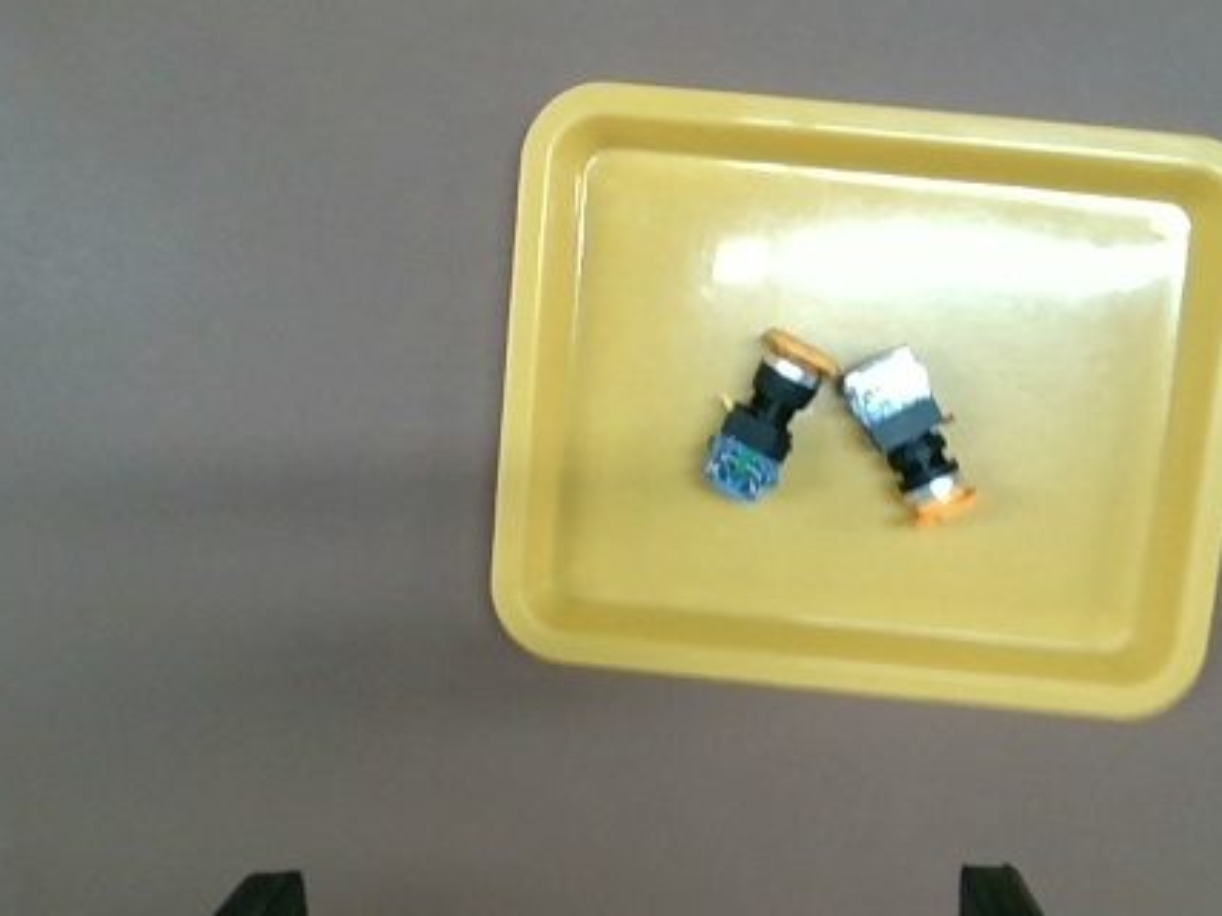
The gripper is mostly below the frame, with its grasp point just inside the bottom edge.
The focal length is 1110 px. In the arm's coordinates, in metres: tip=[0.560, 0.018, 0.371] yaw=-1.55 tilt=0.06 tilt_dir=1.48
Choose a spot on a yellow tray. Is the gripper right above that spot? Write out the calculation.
Yellow tray: pixel (1045, 250)
Where the gripper would land: (722, 523)
Offset right in the image ≈ 0.153 m
Offset up in the image ≈ 0.128 m
Image right, in the arm's axes = (cos(yaw), sin(yaw)) = (cos(-1.55), sin(-1.55)) = (0.021, -1.000)
Image up, in the arm's axes = (-sin(yaw), cos(yaw)) = (1.000, 0.021)
Move = offset right * image right + offset up * image up = 0.153 * (0.021, -1.000) + 0.128 * (1.000, 0.021) = (0.131, -0.150) m
Goal = tip + move = (0.560, 0.018) + (0.131, -0.150) = (0.691, -0.132) m
Distance to move = sqrt(0.131^2 + (-0.150)^2) = 0.199 m
Lined up (within 0.02 m)? 0.199 >= 0.02, so no
